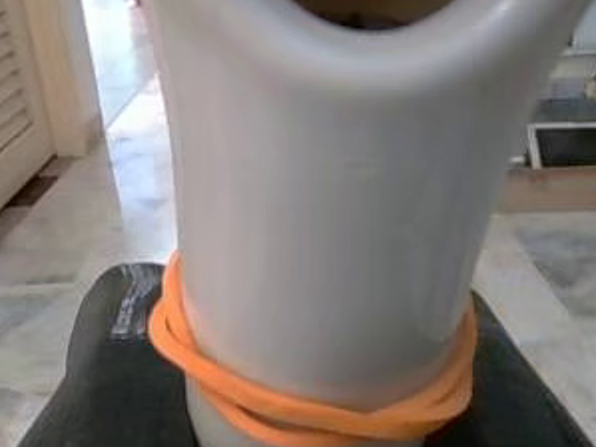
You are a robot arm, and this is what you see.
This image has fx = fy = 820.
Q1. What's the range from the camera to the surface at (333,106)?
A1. 6.0 cm

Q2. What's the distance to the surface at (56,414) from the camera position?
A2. 6.5 cm

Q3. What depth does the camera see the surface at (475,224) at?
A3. 6.4 cm

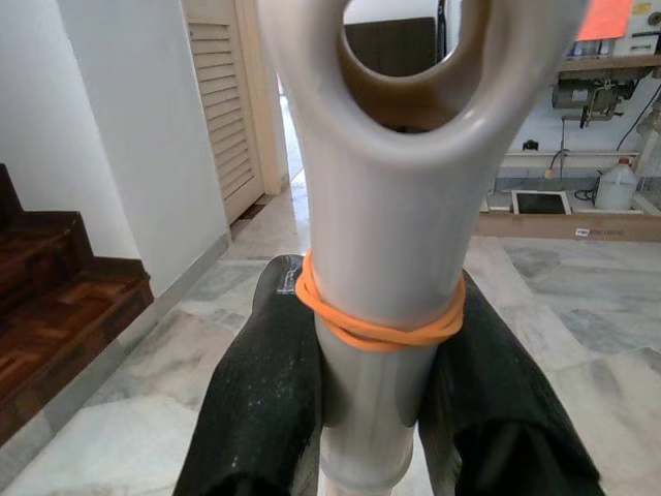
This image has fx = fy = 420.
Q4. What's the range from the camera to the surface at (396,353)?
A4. 6.0 cm

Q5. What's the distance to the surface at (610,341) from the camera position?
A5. 117.2 cm

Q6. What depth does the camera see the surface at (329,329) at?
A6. 6.1 cm

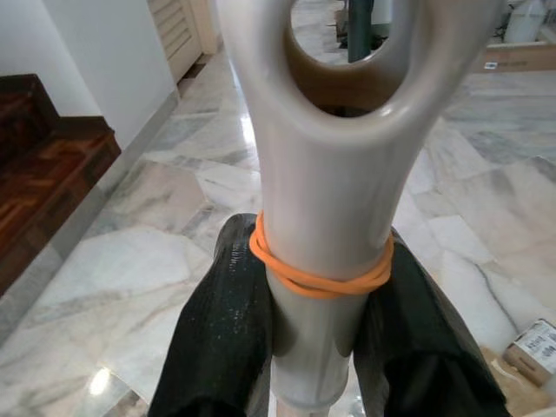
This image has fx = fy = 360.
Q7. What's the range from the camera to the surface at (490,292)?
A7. 86.3 cm

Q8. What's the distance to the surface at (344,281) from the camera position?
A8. 6.0 cm

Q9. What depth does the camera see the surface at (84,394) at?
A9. 80.2 cm

